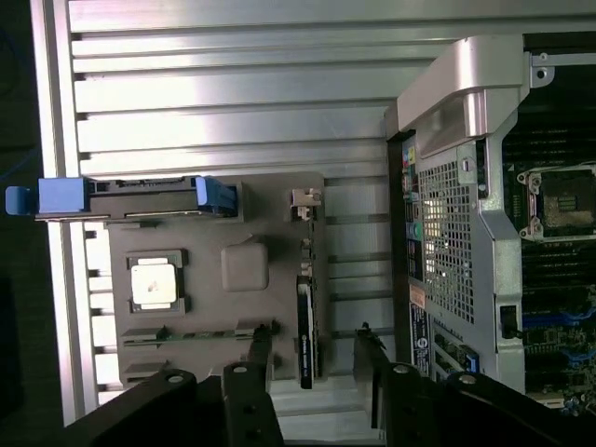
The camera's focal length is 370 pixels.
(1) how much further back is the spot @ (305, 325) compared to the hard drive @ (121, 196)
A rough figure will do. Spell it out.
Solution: Eight centimetres
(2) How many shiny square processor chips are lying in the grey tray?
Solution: One
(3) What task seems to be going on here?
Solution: A robot seems to be assembling or servicing a computer using parts laid out on a tray.
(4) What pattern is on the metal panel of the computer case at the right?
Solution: It has a grid of many small holes.
